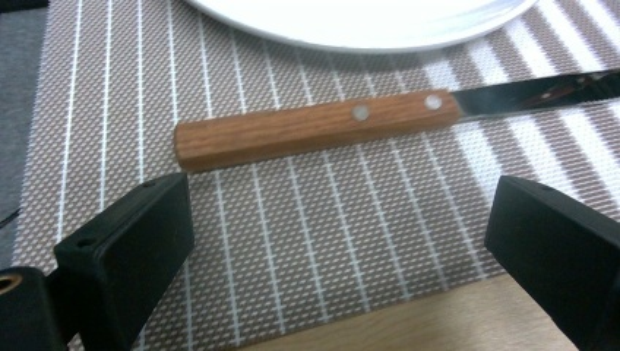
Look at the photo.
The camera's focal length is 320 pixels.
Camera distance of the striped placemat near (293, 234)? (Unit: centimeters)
Close to 10.2 centimeters.
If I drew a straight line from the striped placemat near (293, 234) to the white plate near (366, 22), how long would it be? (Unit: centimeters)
That's roughly 9.5 centimeters.
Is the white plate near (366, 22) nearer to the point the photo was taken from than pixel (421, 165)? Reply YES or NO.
NO
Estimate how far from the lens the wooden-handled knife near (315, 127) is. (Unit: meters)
Roughly 0.105 meters from the viewpoint.
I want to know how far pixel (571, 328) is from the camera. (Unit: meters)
The depth is 0.066 meters.
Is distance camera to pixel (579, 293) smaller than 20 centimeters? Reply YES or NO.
YES
